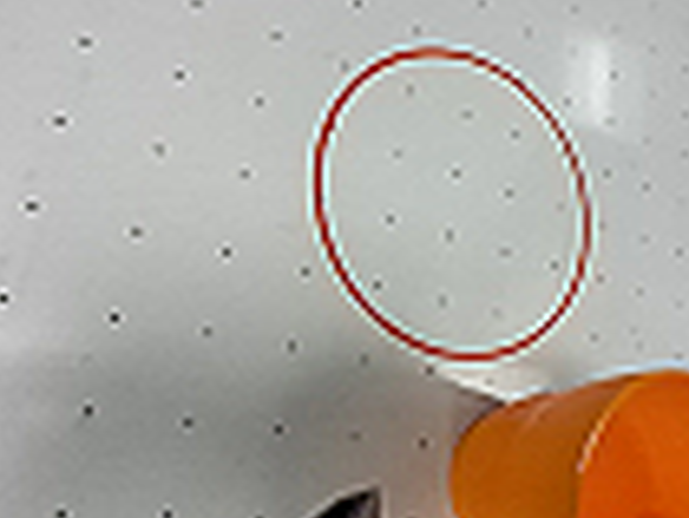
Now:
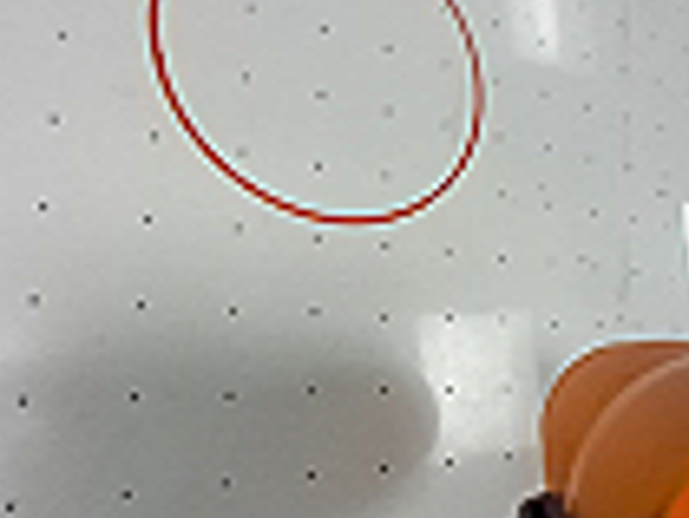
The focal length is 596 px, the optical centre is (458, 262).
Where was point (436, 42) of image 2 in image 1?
[552, 187]
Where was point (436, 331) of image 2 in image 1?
hidden
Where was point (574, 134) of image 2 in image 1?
[665, 278]
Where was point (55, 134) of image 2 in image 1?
[226, 265]
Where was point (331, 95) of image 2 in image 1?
[457, 236]
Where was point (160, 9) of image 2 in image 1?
[325, 153]
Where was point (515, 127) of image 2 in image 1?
[613, 270]
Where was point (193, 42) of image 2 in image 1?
[348, 183]
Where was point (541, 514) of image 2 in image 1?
on the gripper
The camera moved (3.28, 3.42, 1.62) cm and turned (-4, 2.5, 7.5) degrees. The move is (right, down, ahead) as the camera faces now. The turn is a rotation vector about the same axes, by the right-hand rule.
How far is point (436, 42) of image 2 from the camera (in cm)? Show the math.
Match in image 1: (552, 187)
Lens distortion: small
Without the rotation = (552, 187) rotated by (4, -2.5, -7.5) degrees = (513, 135)
Parallax in y = 135 − 42 = 93 px
Pixels from centre = 135 − 262 = -127 px
Depth = (focal length × move down − pixels from centre × move ahead) / parallax = (596 × 3.42 − (-127) × 1.62) / 93 = (2038.32 − (-205.74)) / 93 = 2244.06 / 93 = 24.1 cm
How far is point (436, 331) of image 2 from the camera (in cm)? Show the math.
Match in image 1: hidden, so can't triangulate
Depth by eye ≈ 21.7 cm
